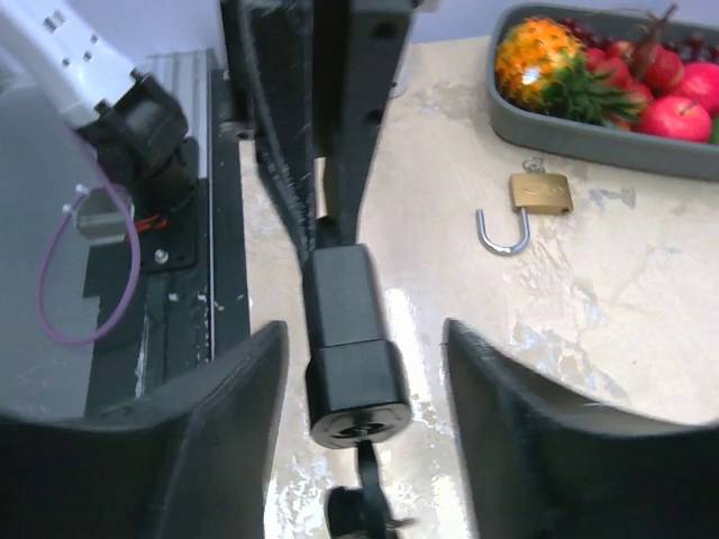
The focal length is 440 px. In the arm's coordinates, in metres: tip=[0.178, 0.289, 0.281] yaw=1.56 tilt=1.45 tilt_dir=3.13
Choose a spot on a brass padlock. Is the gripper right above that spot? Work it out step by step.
Brass padlock: at (543, 193)
Where the gripper would land: (368, 469)
Gap right in the image ≈ 0.202 m
Gap up in the image ≈ 0.289 m
Image right, in the arm's axes = (cos(yaw), sin(yaw)) = (cos(1.56), sin(1.56)) = (0.011, 1.000)
Image up, in the arm's axes = (-sin(yaw), cos(yaw)) = (-1.000, 0.011)
Move = gap right * image right + gap up * image up = 0.202 * (0.011, 1.000) + 0.289 * (-1.000, 0.011) = (-0.287, 0.205) m
Goal = tip + move = (0.178, 0.289) + (-0.287, 0.205) = (-0.109, 0.494) m
Distance to move = sqrt((-0.287)^2 + 0.205^2) = 0.353 m
Lined up (within 0.02 m)? 0.353 >= 0.02, so no
